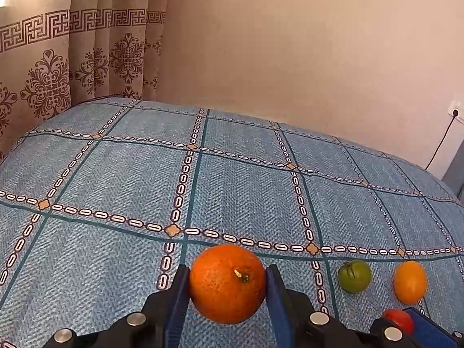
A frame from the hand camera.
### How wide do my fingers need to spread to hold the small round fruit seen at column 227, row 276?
0.035 meters, roughly.

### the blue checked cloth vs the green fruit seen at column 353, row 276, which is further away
The blue checked cloth, it's more distant.

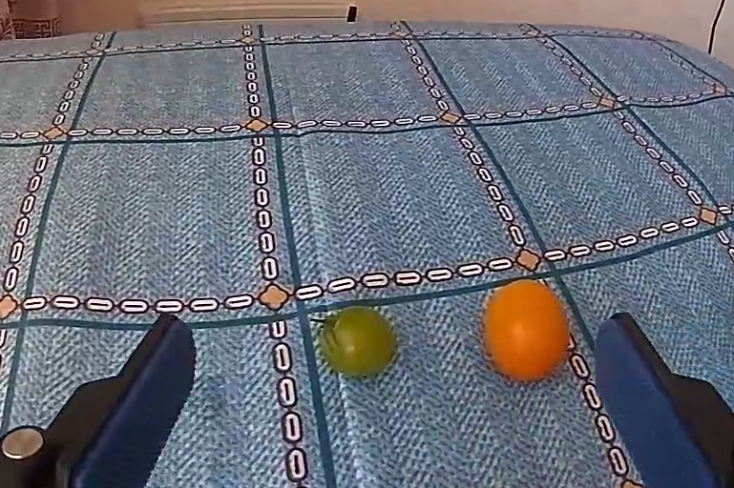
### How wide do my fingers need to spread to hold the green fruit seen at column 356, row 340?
0.029 meters, roughly.

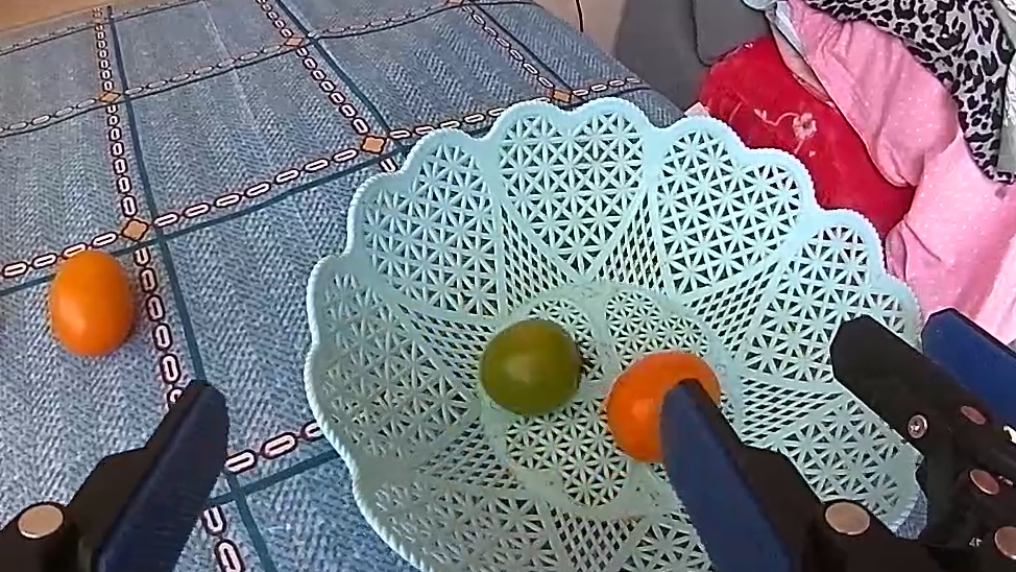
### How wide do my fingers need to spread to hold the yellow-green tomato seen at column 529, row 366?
0.036 meters, roughly.

